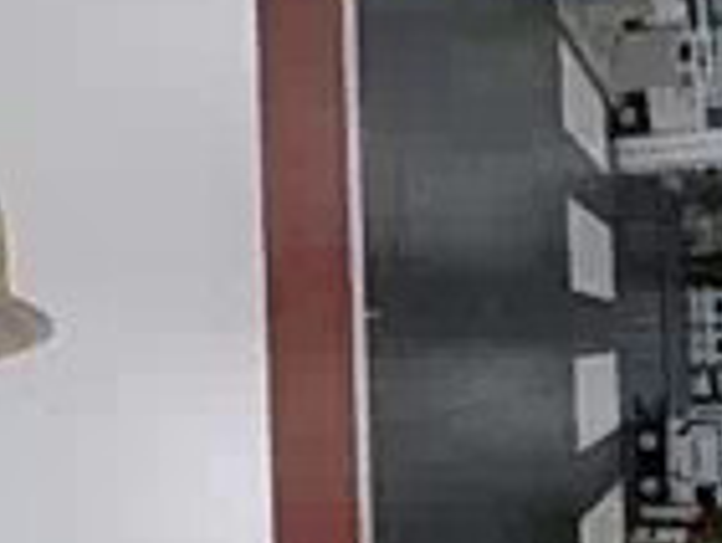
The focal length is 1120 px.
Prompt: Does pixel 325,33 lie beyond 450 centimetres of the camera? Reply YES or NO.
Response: NO

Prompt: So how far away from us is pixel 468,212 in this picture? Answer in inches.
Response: 172.3

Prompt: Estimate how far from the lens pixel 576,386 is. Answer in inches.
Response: 260.6

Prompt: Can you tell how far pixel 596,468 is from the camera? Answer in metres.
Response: 7.140

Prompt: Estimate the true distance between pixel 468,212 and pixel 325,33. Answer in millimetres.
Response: 1513

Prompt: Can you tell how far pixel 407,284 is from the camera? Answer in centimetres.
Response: 361.1

